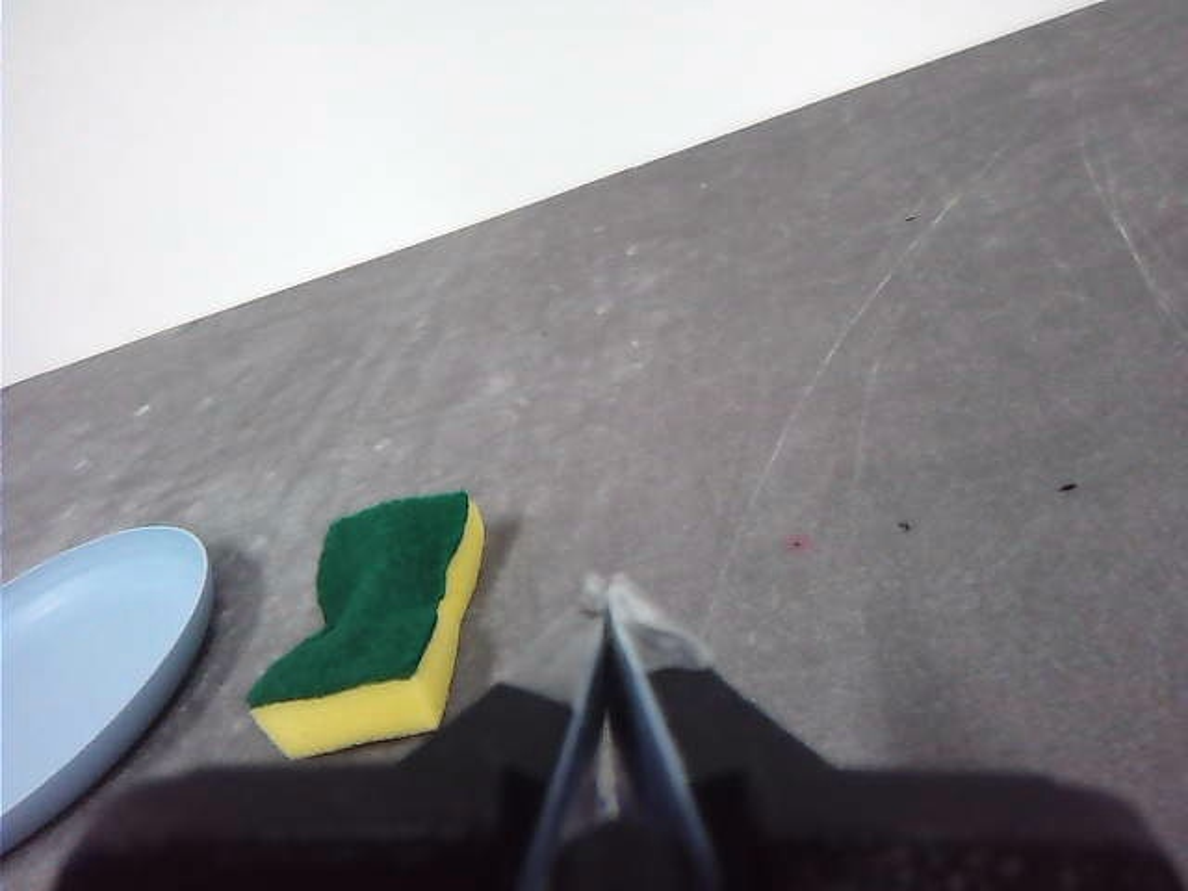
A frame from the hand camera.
Query: What length does the cloth at (381, 622) have?
[A] 18.7 cm
[B] 32.1 cm
[C] 10.9 cm
[D] 54.9 cm
Result: [C] 10.9 cm
